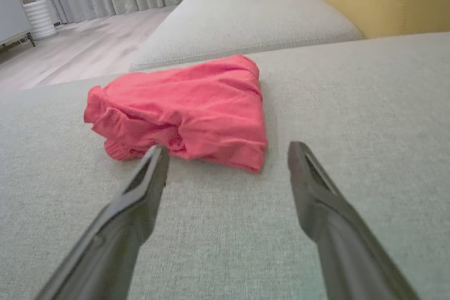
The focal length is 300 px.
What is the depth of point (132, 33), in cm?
266.2
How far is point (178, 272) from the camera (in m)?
0.179
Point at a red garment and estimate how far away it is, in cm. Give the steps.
Pixel: (190, 109)
Opposite edges: (93, 130), (261, 111)
Size in the image = √((261 − 93)² + (130 − 111)²) = 169 px
Physical size ≈ 13.8 cm
Depth = focal length × physical size / size in the image = 300 × 13.8 / 169 = 24.5 cm
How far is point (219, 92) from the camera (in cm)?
25.9
